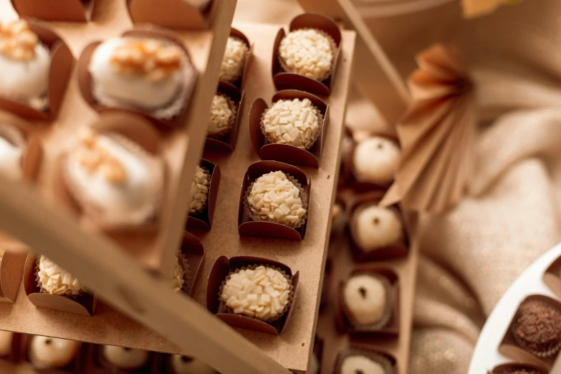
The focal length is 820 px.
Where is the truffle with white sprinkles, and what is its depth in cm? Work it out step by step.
Position in the image: (257, 293)
Edge pixels: (222, 291), (289, 294)
Span in the image = √((289 - 222)² + (294 - 291)²) = 67 px
Actual span ≈ 2.9 cm
Distance = focal length · actual span / span in the image = 820 · 2.9 / 67 = 35.5 cm
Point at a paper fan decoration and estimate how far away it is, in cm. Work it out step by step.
Position in the image: (435, 135)
Edge pixels: (425, 211), (448, 47)
Span in the image = √((448 - 425)² + (211 - 47)²) = 166 px
Actual span ≈ 10.0 cm
Distance = focal length · actual span / span in the image = 820 · 10.0 / 166 = 49.4 cm
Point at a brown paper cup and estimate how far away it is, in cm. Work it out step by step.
Position in the image: (253, 268)
Edge pixels: (222, 282), (294, 296)
Span in the image = √((294 - 222)² + (296 - 282)²) = 73 px
Actual span ≈ 3.1 cm
Distance = focal length · actual span / span in the image = 820 · 3.1 / 73 = 34.8 cm
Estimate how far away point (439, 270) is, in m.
0.526
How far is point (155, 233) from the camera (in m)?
0.280
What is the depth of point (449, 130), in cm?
50.6
